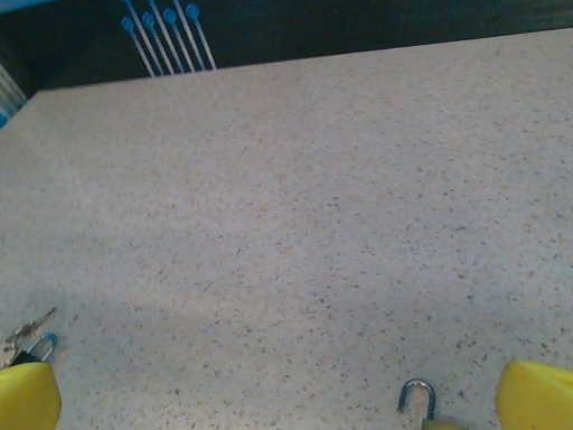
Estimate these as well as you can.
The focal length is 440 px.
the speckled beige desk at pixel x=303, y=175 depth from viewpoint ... 0.431 m
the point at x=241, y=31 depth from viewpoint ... 0.586 m
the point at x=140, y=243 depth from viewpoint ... 0.425 m
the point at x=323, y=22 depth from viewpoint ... 0.547 m
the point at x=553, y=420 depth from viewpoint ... 0.077 m
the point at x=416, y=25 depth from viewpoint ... 0.520 m
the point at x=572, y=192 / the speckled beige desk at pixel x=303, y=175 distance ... 0.221 m
